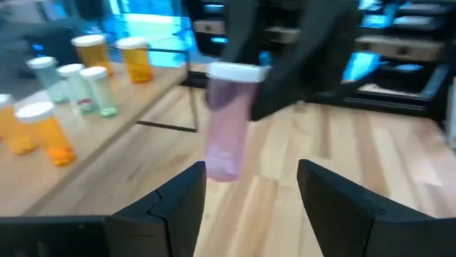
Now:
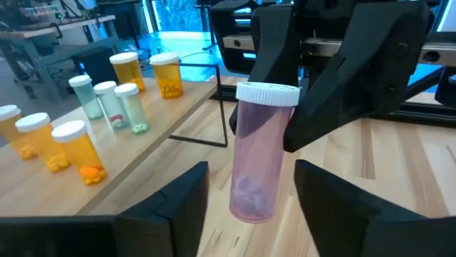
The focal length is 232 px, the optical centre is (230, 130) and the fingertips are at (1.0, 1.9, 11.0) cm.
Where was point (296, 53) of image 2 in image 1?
[259, 39]
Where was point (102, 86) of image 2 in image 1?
[67, 68]
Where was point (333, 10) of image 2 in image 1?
[292, 2]
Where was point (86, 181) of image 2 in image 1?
[55, 163]
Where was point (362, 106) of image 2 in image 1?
[313, 87]
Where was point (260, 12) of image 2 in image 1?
[229, 0]
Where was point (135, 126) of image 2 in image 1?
[104, 110]
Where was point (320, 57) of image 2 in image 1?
[280, 43]
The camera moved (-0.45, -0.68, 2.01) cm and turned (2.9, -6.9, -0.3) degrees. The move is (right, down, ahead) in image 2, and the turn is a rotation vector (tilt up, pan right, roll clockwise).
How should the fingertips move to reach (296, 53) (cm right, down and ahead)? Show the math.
Same point in image 1: (259, 39)
Lens distortion: small
Without the rotation = (259, 39) rotated by (-2.9, 6.9, 0.3) degrees = (288, 51)
Shift in x = 288 − 296 = -8 px, too small to triangulate
Depth ≈ 14.7 cm
Right of the camera = (x − centre x) × depth ÷ focal length = (296 − 230) × 14.7 ÷ 232 = 4.2 cm
Down from the camera = (y − centre y) × depth ÷ focal length = (53 − 130) × 14.7 ÷ 232 = -4.9 cm
Offset = (right, down, depth) − fingertips = (4.2, -4.9, 14.7) − (1.0, 1.9, 11.0) = (3.2, -6.8, 3.7) cm
If I closed now, would that point be between the fingertips? no
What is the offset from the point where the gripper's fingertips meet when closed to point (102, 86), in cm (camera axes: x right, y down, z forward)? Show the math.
Same point in image 1: (67, 68)
Lens distortion: small
Without the rotation = (67, 68) rotated by (-2.9, 6.9, 0.3) degrees = (107, 84)
Shift in x = 107 − 102 = 5 px, too small to triangulate
Depth ≈ 29.4 cm
Right of the camera ≈ -16.4 cm
Down from the camera ≈ -5.7 cm
Offset = (right, down, depth) − fingertips = (-16.4, -5.7, 29.4) − (1.0, 1.9, 11.0) = (-17.4, -7.6, 18.4) cm
If I closed now, would that point be between the fingertips? no
